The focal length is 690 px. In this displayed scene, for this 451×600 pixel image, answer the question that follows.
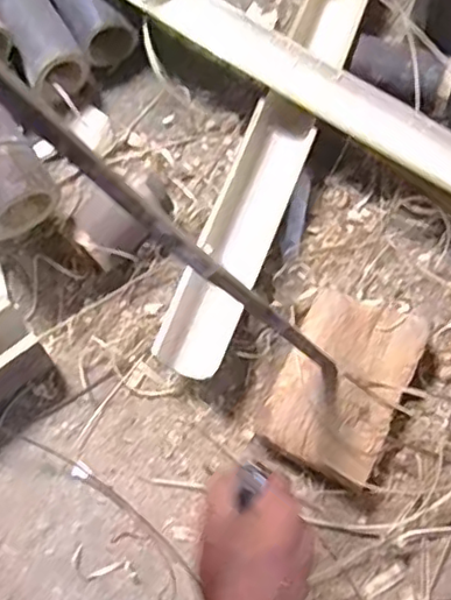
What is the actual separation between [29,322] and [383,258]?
366mm

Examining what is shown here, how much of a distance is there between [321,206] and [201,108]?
172mm

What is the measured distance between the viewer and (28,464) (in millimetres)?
652

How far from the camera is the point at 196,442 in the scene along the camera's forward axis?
0.656m

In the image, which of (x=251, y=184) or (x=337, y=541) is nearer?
(x=337, y=541)

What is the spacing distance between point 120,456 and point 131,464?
1.3 centimetres

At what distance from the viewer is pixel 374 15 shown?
2.580 feet

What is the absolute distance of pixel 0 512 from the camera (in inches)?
24.97

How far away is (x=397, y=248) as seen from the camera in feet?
2.307

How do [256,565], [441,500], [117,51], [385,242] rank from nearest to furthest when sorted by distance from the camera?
[256,565] → [441,500] → [385,242] → [117,51]

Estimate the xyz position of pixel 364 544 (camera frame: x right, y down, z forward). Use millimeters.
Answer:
(128, 227, 610)

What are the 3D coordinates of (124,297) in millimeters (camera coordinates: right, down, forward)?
(-103, 1, 704)

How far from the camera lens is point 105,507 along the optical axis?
63.3cm

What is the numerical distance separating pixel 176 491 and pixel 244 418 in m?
0.096

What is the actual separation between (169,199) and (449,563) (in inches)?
17.06

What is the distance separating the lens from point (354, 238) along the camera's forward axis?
0.709m

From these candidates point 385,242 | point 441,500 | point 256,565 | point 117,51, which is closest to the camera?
point 256,565

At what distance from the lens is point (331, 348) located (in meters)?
0.638

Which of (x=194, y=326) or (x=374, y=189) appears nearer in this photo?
(x=194, y=326)

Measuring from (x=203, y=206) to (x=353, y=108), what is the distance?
0.579 feet

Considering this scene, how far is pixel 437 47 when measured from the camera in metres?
0.727

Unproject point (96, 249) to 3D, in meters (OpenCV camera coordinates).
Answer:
(-0.124, -0.045, 0.675)

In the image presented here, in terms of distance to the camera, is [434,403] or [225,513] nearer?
[225,513]
